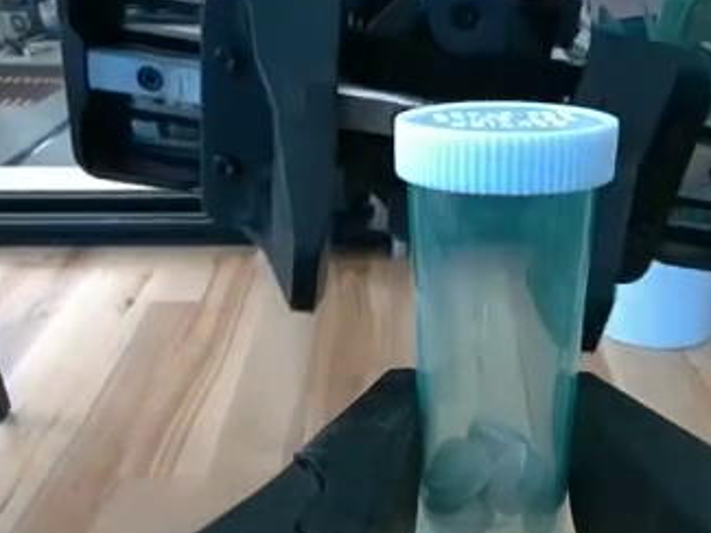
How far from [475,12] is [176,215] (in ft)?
1.542

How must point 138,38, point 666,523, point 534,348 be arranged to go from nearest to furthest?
point 666,523 < point 534,348 < point 138,38

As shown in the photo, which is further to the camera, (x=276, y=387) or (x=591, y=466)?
(x=276, y=387)

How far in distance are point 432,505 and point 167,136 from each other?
13.7 cm

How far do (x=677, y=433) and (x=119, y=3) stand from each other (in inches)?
6.42

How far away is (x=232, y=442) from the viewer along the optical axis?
375 mm

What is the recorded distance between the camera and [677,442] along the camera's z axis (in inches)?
2.98

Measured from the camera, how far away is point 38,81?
4536mm

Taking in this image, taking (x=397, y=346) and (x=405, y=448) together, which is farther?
(x=397, y=346)

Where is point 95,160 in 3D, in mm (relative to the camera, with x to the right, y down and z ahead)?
(-70, -29, 203)

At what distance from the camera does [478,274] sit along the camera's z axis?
84mm

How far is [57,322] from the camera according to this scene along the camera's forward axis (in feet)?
1.614

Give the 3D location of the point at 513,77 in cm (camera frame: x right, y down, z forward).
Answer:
(3.7, -4.5, 16.5)

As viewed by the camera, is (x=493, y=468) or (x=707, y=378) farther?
(x=707, y=378)

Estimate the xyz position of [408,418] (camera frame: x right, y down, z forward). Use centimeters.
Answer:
(0.7, 1.9, 8.7)

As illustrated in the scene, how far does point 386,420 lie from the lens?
85 mm

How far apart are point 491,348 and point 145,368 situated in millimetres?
384

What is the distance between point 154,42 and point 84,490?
0.796 feet

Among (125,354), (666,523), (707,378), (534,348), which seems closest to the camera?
(666,523)

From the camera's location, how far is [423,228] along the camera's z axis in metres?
0.086

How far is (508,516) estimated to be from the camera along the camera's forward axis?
92 mm

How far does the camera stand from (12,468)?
1.202ft

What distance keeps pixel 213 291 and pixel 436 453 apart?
1.449 feet
